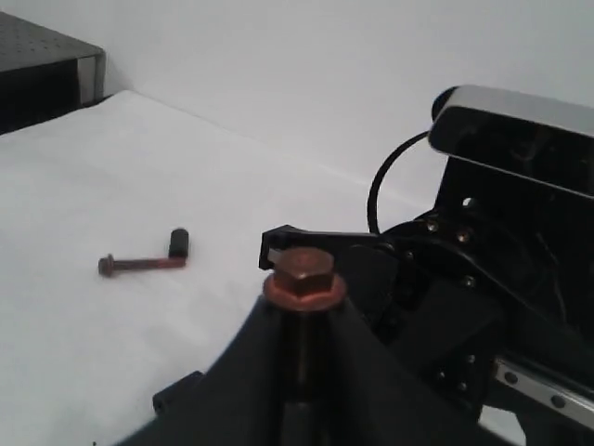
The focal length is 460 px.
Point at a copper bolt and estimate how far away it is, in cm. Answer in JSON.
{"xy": [303, 283], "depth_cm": 10.7}
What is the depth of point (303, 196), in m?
0.64
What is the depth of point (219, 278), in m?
0.44
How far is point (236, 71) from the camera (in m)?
0.71
